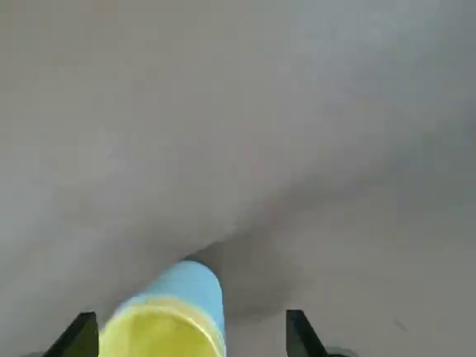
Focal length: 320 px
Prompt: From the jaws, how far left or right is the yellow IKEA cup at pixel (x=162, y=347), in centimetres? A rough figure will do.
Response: left by 2

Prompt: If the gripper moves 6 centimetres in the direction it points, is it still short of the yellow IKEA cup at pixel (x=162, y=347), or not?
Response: Nope

